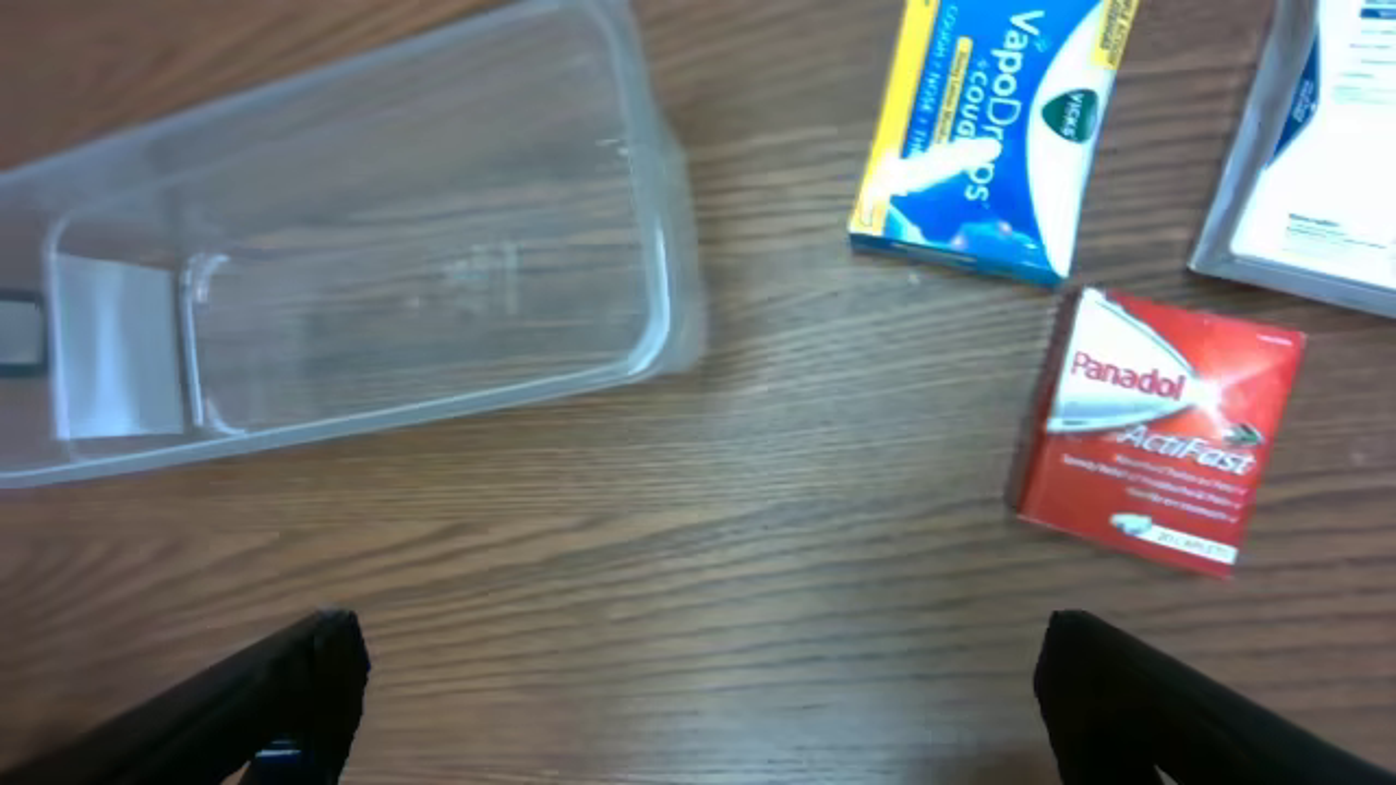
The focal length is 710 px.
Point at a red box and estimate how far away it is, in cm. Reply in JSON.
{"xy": [1170, 378], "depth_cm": 24.3}
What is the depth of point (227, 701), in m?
0.070
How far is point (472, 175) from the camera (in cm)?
35.2
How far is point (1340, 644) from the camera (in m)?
0.251
